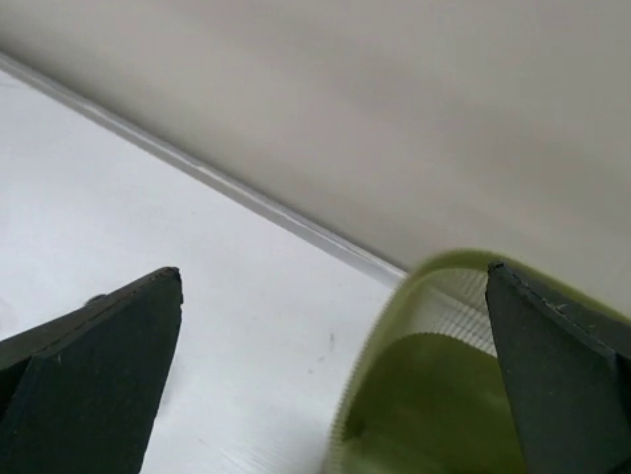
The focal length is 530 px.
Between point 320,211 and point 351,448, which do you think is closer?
point 351,448

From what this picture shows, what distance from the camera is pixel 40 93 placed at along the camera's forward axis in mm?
814

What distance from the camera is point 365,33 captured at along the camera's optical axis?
574mm

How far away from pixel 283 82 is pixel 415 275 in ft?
1.332

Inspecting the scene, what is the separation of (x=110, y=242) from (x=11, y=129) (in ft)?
0.812

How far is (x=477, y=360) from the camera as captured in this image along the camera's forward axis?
435 millimetres

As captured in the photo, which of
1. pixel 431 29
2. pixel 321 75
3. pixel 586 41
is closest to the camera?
pixel 586 41

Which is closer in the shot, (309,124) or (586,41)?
(586,41)

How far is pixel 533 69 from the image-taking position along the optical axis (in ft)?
1.680

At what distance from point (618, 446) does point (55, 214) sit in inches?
27.83

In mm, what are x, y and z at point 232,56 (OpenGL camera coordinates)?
(-108, 235, -680)

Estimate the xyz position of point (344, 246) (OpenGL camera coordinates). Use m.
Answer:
(0.042, -0.013, -0.762)

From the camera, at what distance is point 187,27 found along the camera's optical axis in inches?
26.96

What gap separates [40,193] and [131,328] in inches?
25.80

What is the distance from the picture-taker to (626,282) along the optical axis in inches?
24.09

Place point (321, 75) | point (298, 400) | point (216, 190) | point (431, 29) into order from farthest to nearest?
point (216, 190), point (321, 75), point (298, 400), point (431, 29)

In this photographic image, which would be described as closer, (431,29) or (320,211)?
(431,29)

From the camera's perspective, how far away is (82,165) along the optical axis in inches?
29.10

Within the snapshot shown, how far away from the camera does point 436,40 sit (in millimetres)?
541

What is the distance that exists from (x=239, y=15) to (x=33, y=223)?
0.357 metres

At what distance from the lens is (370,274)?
0.732m

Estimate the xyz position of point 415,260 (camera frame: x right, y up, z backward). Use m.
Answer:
(0.145, -0.034, -0.753)

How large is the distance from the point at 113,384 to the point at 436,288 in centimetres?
29.8
